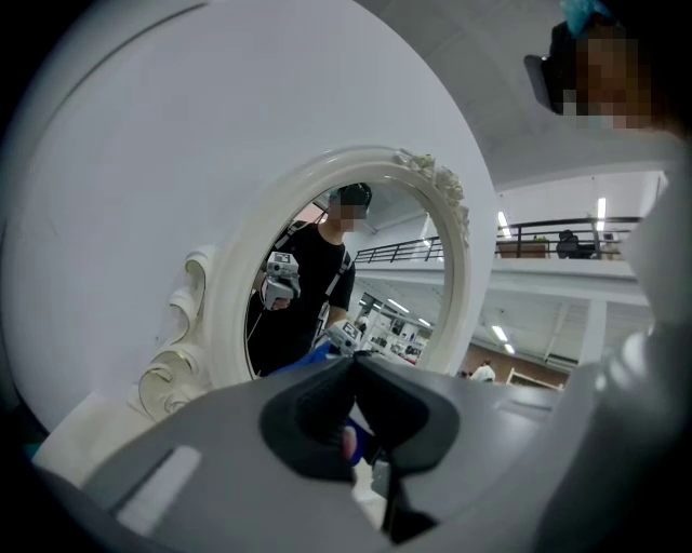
Work out how far point (421, 380) is from the camera's viewpoint.

about 68 mm

Is the distance from the camera to point (270, 385) smaller than the distance from the camera to point (227, 340)? (yes/no)

yes

is the camera less than 200 mm away from point (466, 216)
(yes/no)

no

Work out how far point (204, 323) is from the camera's viewpoint.

about 158 mm

Is point (204, 311) more than 80 mm from where the picture was taken? (yes/no)

yes

Estimate the real-world distance between point (466, 216) and point (421, 380).

about 435 mm

Depth to point (213, 300), please.

about 162 mm

Find the real distance, not the image one, between point (270, 385) and point (204, 323).

about 172 mm

